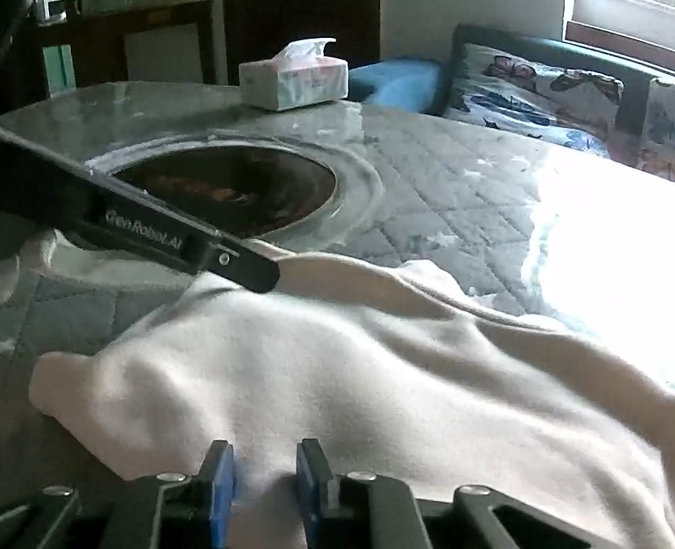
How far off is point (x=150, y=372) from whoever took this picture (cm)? roughly 19.1 cm
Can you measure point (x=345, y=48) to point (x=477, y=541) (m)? roughly 2.518 m
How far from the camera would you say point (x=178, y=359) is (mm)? roughly 202 mm
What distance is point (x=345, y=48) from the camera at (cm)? roughly 232.9 cm
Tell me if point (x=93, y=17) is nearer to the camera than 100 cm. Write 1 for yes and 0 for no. 0
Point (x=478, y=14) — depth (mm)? roughly 1844 mm
